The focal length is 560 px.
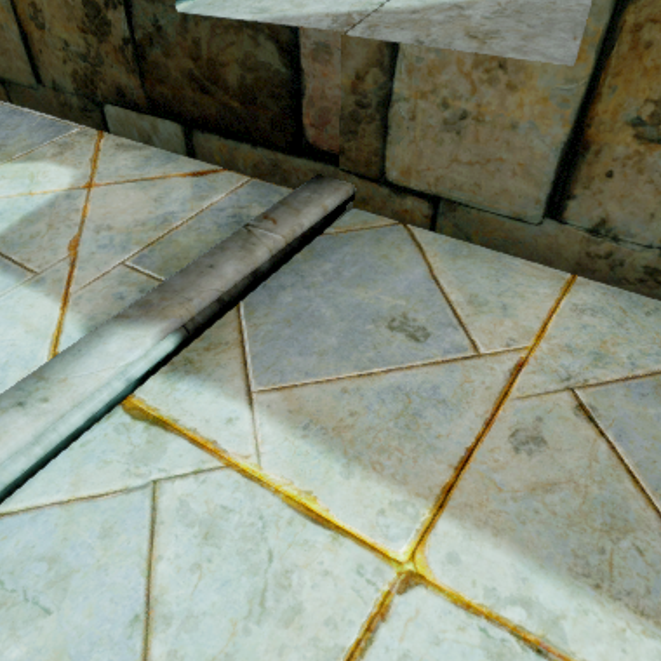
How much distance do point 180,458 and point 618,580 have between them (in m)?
0.91

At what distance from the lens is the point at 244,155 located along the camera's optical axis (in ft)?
7.42

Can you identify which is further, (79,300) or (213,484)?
(79,300)

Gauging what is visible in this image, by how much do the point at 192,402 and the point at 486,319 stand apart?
849 millimetres

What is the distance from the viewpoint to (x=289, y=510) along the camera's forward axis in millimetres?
1149

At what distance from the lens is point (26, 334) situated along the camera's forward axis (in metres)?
1.57

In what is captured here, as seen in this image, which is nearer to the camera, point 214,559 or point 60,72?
point 214,559

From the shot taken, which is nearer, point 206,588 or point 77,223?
point 206,588

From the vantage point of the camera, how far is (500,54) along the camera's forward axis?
1551mm

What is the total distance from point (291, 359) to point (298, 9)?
1230mm

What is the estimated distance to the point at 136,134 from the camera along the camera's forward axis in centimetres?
257

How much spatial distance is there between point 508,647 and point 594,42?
1353 mm

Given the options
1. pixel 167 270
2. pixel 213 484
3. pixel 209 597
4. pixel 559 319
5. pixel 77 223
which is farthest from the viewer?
pixel 77 223

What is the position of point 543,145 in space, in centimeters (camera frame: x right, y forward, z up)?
(58, 161, 51)

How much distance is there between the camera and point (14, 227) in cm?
203

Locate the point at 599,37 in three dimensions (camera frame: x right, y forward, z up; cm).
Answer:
(63, 141, 69)

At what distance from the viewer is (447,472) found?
1.23 meters

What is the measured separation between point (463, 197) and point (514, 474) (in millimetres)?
951

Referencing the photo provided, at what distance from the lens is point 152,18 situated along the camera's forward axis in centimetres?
213

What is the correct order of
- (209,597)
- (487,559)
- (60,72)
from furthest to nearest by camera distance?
(60,72) > (487,559) > (209,597)

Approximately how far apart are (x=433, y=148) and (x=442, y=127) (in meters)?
0.07

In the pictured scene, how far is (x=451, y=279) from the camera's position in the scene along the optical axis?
1761 mm

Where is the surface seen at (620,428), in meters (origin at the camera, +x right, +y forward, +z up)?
(0.66, 1.32, -0.23)
